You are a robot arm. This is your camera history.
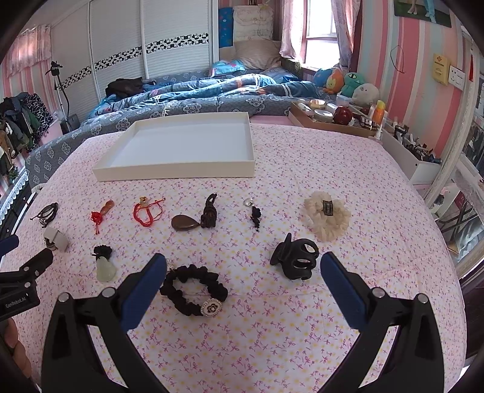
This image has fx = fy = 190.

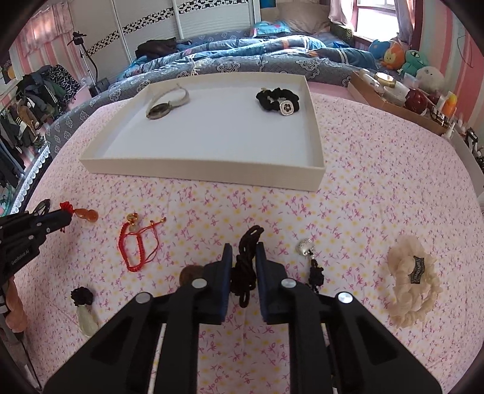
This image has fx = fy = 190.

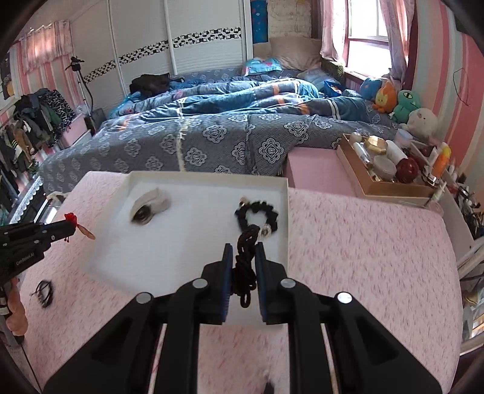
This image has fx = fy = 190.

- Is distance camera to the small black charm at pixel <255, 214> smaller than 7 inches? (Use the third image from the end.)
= no
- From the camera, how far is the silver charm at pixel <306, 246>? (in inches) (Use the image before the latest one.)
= 5.7
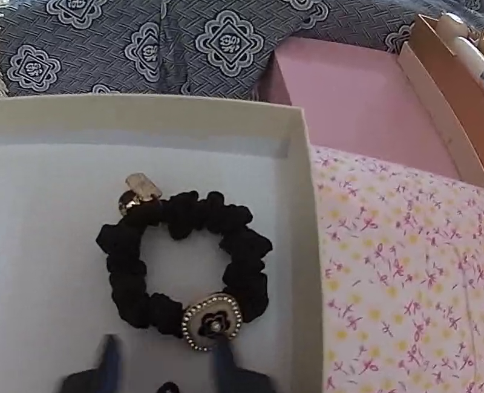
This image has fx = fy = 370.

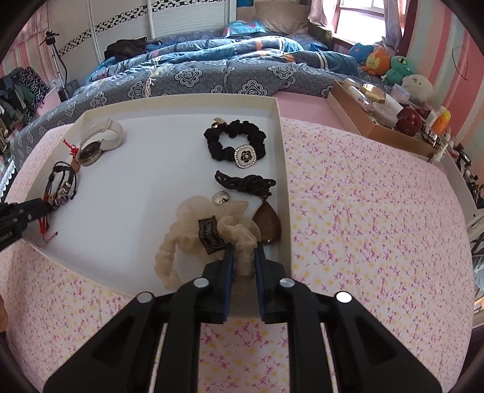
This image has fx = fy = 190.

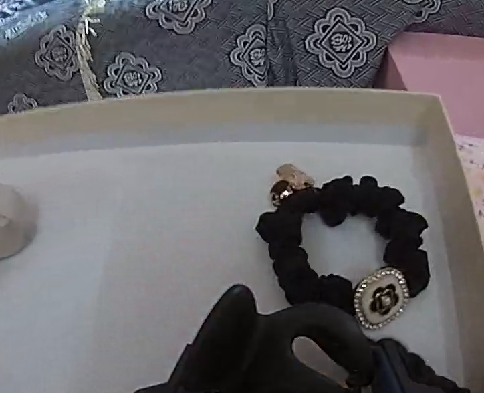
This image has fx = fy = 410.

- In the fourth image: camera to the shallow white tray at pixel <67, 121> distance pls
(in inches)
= 6.7
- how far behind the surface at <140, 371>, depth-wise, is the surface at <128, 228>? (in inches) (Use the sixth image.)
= 1.8
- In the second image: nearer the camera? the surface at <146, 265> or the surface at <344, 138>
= surface at <146, 265>
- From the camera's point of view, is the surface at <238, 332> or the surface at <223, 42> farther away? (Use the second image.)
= surface at <223, 42>
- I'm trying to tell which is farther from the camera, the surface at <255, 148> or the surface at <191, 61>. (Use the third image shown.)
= surface at <191, 61>
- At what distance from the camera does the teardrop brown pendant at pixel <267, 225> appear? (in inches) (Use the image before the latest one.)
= 5.6
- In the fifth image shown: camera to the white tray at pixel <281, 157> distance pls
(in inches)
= 6.4
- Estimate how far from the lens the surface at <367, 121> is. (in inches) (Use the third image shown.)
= 27.6
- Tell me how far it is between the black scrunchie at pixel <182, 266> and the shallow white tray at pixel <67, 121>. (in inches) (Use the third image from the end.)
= 3.7
